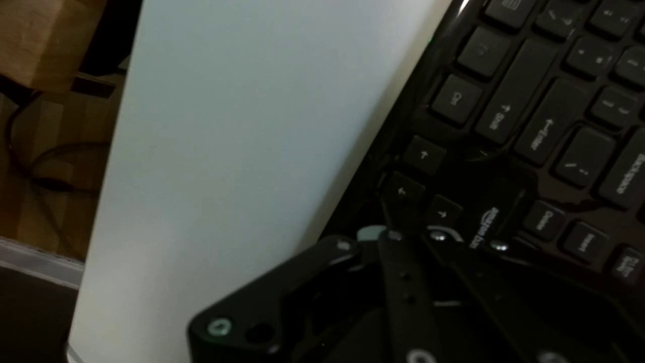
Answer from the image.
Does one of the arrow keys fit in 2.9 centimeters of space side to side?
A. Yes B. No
A
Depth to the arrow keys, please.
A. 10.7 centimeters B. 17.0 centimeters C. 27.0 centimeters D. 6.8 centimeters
B
